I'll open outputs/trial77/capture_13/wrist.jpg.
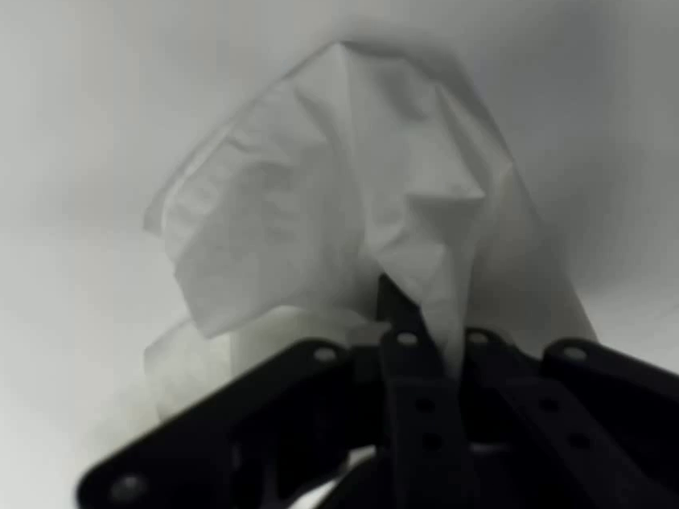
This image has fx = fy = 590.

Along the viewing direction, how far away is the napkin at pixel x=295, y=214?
0.161 m
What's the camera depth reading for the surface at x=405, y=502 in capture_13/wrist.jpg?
0.075 m
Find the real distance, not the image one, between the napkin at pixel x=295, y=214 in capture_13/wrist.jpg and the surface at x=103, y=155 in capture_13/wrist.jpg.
0.072 m
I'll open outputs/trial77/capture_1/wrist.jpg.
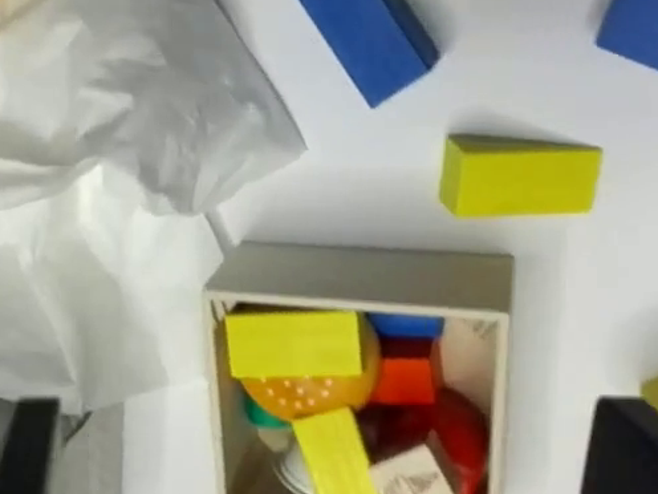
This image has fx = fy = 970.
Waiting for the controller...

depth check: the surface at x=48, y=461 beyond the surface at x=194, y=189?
no
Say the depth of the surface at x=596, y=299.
0.475 m
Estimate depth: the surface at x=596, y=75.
0.442 m
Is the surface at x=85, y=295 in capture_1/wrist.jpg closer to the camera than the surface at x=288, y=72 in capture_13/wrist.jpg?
no
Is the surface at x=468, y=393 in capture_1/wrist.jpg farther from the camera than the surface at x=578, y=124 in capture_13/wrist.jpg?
yes
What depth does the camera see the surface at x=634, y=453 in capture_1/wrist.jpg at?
0.154 m
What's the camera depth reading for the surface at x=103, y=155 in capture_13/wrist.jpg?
0.186 m
